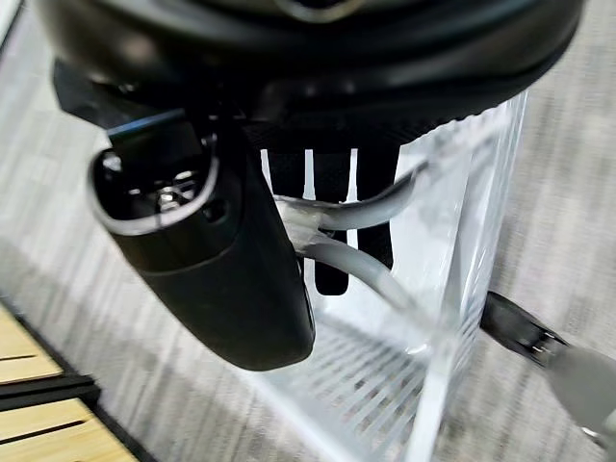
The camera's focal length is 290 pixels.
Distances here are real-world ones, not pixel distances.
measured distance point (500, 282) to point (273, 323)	597 millimetres
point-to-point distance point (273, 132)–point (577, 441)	674 millimetres
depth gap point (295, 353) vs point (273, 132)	24 millimetres
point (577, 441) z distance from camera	449 millimetres
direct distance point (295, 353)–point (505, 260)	591 millimetres
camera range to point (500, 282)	543 millimetres
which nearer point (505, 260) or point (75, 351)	point (505, 260)
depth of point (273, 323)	77 millimetres
